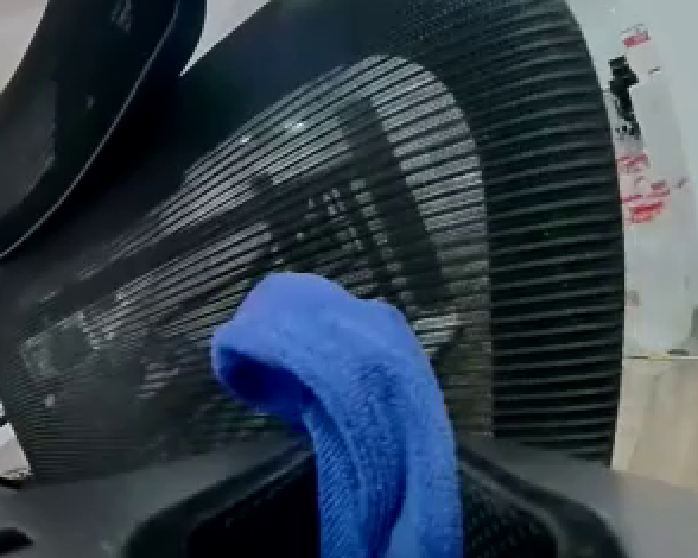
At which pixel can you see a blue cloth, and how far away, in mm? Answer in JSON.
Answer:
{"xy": [362, 449], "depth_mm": 84}

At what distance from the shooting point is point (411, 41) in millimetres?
101

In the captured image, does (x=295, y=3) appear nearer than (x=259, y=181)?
Yes

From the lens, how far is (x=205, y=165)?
0.500 feet

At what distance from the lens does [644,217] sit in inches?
36.97

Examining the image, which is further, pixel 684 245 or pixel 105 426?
pixel 684 245

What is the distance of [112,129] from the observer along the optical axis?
0.151m

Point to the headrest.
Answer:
[58, 70]

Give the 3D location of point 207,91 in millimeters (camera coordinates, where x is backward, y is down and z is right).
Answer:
(-138, -79, -62)

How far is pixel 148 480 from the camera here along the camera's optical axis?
0.222 feet

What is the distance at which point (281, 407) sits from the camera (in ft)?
0.320

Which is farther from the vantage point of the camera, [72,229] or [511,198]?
[72,229]

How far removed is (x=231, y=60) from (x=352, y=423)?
140 millimetres

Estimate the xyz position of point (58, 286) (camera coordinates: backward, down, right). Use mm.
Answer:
(-223, 7, -209)

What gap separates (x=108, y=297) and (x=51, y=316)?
8.9 centimetres

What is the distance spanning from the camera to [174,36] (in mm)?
115

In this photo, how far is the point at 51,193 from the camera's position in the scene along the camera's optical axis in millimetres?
196
